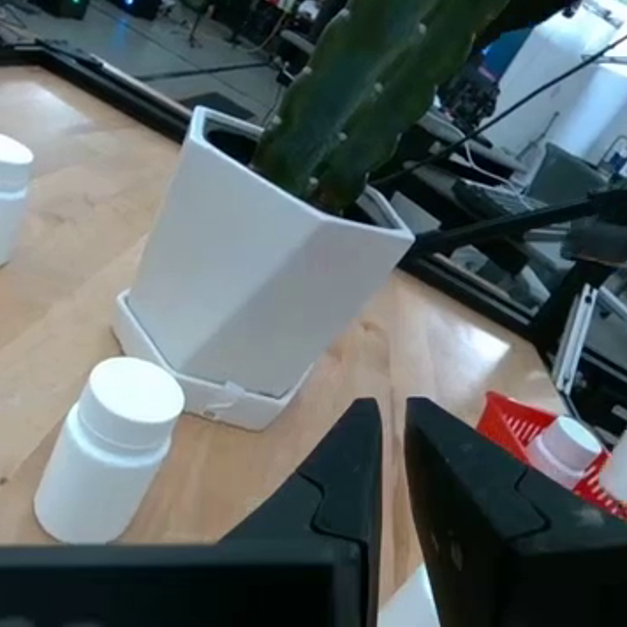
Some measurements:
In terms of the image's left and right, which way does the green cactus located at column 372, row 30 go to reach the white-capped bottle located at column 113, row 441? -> left
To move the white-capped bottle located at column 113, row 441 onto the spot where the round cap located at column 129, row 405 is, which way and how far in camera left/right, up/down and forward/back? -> right 0.2 inches / up 0.5 inches / back 0.0 inches
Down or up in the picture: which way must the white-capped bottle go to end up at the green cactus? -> up
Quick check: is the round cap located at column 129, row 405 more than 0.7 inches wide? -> yes
